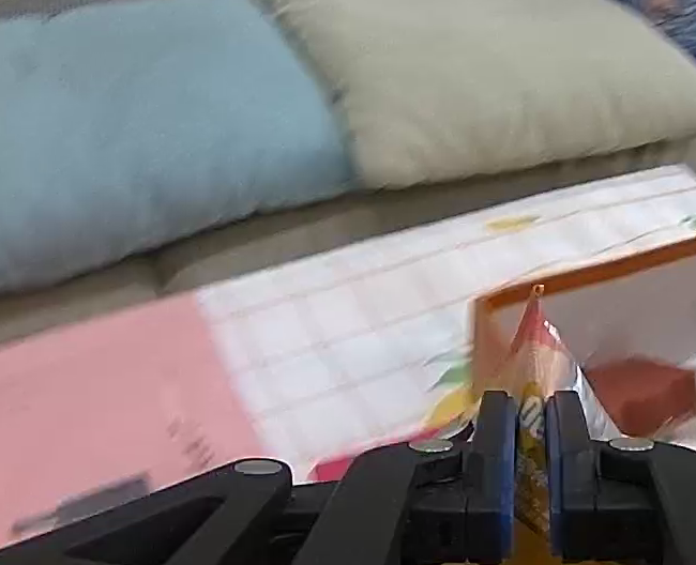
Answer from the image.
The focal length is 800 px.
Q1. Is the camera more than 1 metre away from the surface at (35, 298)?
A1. no

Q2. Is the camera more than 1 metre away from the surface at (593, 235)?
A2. no

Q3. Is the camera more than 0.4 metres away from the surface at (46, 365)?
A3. yes

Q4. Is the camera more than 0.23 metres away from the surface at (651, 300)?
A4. yes

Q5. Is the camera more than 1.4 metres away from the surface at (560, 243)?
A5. no

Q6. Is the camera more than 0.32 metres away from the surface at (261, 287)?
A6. yes

